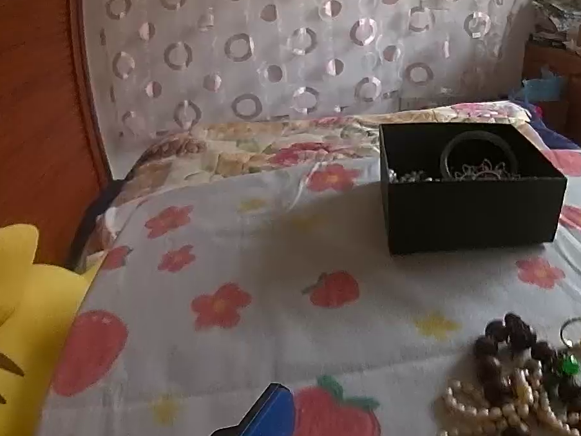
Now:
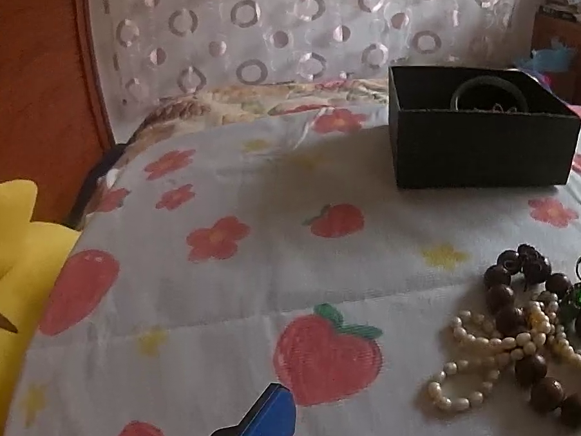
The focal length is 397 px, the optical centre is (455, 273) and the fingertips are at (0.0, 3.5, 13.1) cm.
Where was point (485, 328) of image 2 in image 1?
[474, 397]
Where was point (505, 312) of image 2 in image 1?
[492, 383]
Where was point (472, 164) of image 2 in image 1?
[461, 230]
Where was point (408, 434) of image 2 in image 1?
out of view
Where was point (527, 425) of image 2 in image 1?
out of view
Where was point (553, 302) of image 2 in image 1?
[537, 370]
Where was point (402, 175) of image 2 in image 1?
[394, 243]
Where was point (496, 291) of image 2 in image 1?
[483, 362]
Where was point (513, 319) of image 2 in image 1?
[499, 390]
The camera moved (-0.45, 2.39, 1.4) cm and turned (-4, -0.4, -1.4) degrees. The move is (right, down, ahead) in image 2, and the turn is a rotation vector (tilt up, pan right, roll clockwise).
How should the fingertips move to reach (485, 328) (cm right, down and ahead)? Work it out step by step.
In image 1: (474, 397)
Lens distortion: too large to triangulate
Depth by eye ~ 18.5 cm
Right of the camera = (x - centre x) * depth / focal length = (485 - 455) * 18.5 / 397 = 1.4 cm
Down from the camera = (y - centre y) * depth / focal length = (328 - 273) * 18.5 / 397 = 2.6 cm
Offset = (right, down, depth) - fingertips = (1.4, 2.6, 18.5) - (0.0, 3.5, 13.1) = (1.4, -0.9, 5.4) cm
Would closing now pinch that exact spot? no
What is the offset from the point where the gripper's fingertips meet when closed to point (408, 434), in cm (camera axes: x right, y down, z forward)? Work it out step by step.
In image 1: out of view, so can't triangulate
Depth by eye ~ 14.4 cm
Right of the camera ~ -1.8 cm
Down from the camera ~ 6.2 cm
Offset = (right, down, depth) - fingertips = (-1.8, 6.2, 14.4) - (0.0, 3.5, 13.1) = (-1.8, 2.7, 1.3) cm
Would closing now pinch that exact spot? no
